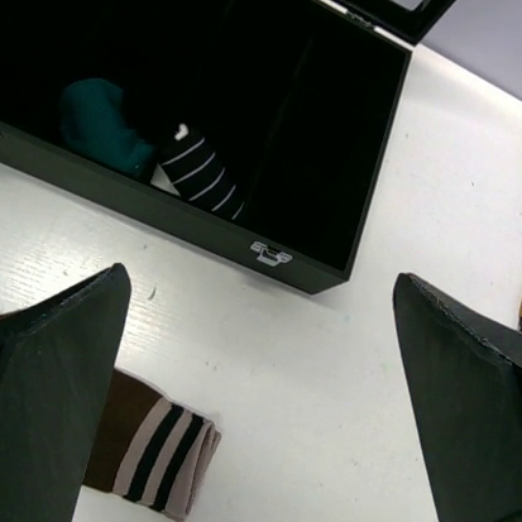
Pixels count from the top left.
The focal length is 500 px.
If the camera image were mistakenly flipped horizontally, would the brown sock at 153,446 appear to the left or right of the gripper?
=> Right.
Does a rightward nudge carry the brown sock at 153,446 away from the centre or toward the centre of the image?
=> Toward the centre.
